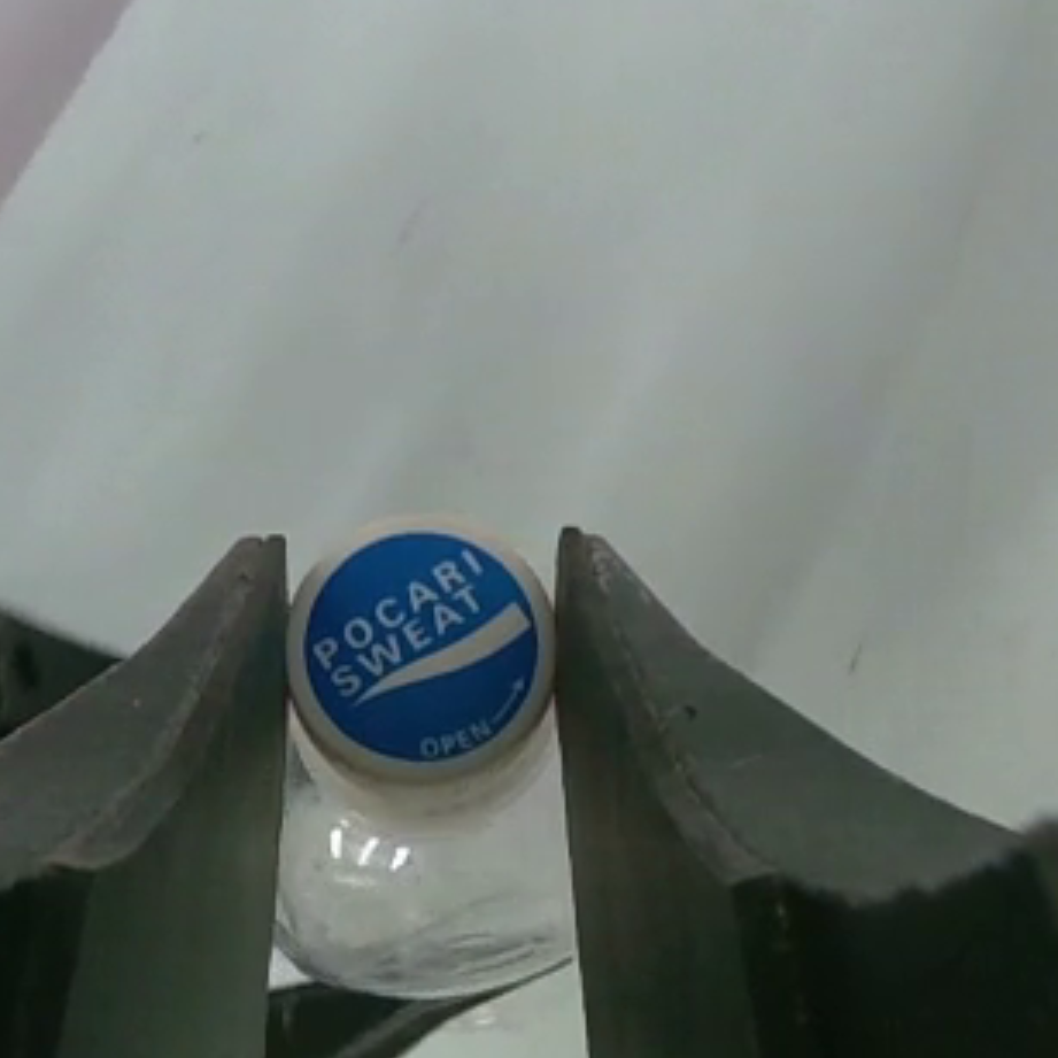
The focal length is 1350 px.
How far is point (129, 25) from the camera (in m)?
0.680
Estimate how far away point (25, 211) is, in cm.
65.9
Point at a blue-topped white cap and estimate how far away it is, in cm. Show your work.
Position in the image: (425, 649)
Opposite edges: (291, 649), (553, 649)
Span in the image = 553 - 291 = 262 px
True span ≈ 2.5 cm
Depth = focal length · true span / span in the image = 1350 · 2.5 / 262 = 12.9 cm
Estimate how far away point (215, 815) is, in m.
0.095
